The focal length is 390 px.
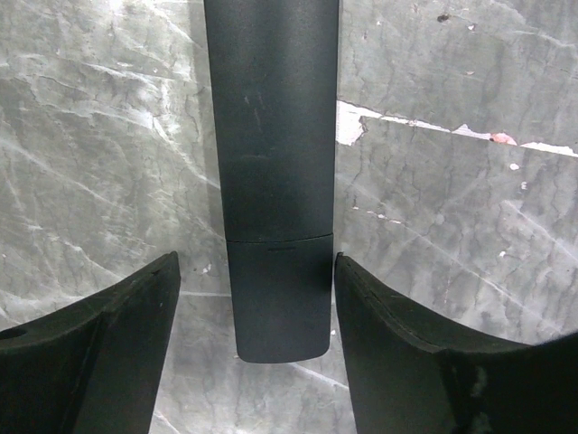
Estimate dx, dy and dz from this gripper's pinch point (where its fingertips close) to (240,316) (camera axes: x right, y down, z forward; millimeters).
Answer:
(-5, 20, 0)

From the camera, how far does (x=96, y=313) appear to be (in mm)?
86

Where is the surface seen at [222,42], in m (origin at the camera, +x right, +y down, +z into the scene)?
(-0.019, -0.050, 0.111)

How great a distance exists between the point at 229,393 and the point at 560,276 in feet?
0.500

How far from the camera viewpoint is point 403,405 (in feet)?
0.242

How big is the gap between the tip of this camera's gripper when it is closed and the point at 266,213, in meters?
0.026

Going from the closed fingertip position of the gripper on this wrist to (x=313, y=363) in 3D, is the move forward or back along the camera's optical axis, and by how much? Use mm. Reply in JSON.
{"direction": "forward", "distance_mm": 28}

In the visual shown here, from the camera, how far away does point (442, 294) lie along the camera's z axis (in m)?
0.167

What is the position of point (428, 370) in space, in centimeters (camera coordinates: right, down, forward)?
(2.2, 2.4, 6.2)

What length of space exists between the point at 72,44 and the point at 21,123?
0.107 ft

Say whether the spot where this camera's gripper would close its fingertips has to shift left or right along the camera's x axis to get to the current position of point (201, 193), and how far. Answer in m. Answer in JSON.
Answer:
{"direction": "left", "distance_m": 0.019}

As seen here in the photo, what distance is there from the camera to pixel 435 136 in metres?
0.139

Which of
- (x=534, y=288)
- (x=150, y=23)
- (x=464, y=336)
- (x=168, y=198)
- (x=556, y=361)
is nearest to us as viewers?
(x=556, y=361)

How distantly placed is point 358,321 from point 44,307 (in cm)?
12.8

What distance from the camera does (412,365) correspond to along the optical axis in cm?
6.9

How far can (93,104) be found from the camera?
0.125m

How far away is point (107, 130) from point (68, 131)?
0.014 m

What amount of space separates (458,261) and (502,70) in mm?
73

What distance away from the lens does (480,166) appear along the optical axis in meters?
0.145

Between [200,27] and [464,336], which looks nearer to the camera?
[464,336]

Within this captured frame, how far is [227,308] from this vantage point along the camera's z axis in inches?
6.37

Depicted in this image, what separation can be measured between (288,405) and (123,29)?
6.72 inches

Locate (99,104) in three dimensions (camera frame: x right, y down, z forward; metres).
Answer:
(-0.063, -0.037, 0.126)

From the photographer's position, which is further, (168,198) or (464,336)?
(168,198)

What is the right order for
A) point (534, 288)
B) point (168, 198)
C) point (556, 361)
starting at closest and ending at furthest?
point (556, 361) < point (168, 198) < point (534, 288)

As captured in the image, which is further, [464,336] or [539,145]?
[539,145]

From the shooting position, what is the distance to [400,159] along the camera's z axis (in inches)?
5.56
